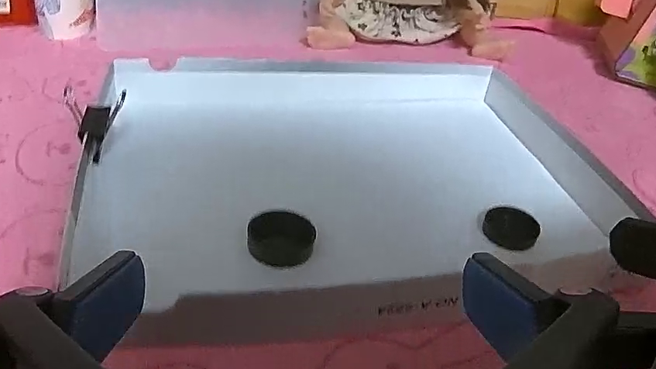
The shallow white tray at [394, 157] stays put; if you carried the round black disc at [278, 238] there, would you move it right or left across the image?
right
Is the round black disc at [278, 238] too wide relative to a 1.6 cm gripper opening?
Yes
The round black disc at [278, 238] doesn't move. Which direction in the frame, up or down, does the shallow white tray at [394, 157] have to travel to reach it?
down
